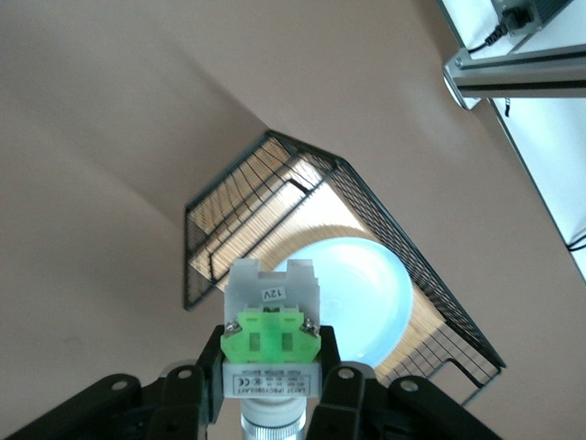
The distance from the camera to the plate at column 362, row 293 is 39.3 cm.
The distance from the camera to the button at column 272, row 316 is 13.3 cm.
The distance from the camera to the point at column 176, row 89 is 42.5 cm.
The distance from the camera to the point at column 313, row 78 is 46.2 cm.
The distance from the camera to the point at column 5, row 244 is 43.1 cm.
